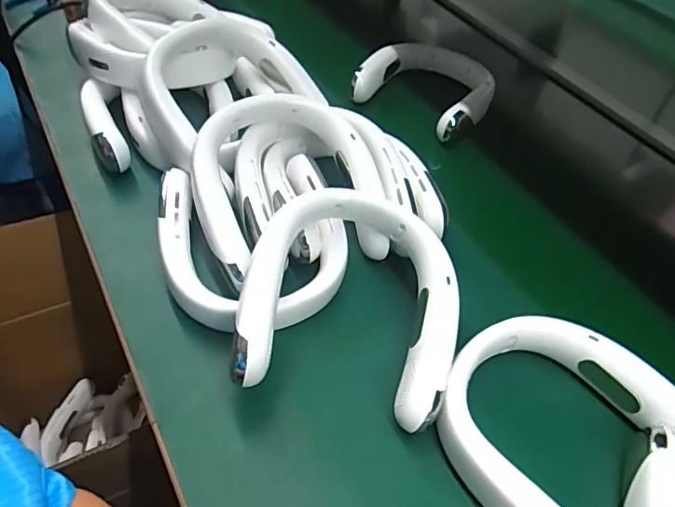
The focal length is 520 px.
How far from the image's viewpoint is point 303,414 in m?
0.458

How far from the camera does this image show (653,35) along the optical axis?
1.814 metres

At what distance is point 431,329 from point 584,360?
0.148 metres

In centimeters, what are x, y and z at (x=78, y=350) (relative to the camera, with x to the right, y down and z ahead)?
(-49.9, 18.8, 99.9)

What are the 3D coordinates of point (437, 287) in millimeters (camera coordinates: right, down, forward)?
(92, 31, 478)

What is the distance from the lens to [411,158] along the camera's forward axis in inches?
24.75

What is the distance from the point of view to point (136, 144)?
621mm

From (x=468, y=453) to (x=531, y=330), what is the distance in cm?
13.6

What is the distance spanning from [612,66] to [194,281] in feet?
6.599

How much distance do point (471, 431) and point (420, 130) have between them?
50.9 cm

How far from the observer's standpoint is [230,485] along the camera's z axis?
0.413 metres

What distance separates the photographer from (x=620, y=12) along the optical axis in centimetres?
180.6

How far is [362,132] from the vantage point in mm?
573

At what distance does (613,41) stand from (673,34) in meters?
0.200

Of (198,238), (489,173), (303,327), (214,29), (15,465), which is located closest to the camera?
(15,465)

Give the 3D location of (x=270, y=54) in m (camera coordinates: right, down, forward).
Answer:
(-0.087, -0.260, 0.678)

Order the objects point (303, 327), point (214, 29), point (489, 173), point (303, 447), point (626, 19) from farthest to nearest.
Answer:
point (626, 19) > point (489, 173) > point (214, 29) > point (303, 327) > point (303, 447)

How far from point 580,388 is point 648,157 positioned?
178.9 cm

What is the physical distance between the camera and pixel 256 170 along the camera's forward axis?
0.559 m

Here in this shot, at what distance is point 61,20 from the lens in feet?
2.469

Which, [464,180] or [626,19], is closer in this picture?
[464,180]

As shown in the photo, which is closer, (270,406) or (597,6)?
(270,406)
